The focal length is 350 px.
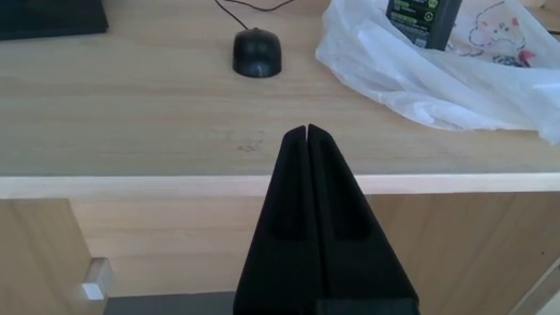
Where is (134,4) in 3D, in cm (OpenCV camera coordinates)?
(-20.5, -21.4, 48.1)

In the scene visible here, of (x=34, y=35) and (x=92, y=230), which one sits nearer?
(x=34, y=35)

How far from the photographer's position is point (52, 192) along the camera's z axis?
0.221 metres

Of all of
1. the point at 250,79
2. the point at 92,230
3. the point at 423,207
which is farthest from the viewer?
the point at 92,230

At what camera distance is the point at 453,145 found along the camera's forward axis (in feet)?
0.897

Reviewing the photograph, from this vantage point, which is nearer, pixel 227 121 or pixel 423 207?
pixel 227 121

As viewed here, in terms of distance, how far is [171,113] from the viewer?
0.282 m

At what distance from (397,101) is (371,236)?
240mm

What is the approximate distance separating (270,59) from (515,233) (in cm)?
34.6

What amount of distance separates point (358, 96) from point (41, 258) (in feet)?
2.307

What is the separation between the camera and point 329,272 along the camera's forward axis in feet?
0.218

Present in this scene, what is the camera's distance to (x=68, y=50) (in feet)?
1.161

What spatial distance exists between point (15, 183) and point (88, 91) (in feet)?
0.360

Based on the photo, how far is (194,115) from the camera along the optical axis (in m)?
0.283

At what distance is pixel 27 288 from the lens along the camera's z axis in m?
0.645

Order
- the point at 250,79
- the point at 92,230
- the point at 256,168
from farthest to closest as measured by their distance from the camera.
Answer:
the point at 92,230 → the point at 250,79 → the point at 256,168

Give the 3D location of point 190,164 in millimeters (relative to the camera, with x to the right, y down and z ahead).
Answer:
(-61, 5, 236)

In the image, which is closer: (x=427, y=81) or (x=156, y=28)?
(x=427, y=81)

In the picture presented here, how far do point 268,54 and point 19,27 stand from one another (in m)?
0.276

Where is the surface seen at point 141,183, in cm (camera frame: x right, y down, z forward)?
(-9.0, 1.7, 22.4)

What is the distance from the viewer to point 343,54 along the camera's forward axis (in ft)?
1.091

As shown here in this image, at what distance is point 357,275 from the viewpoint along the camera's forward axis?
66mm

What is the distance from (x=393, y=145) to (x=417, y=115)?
40 mm
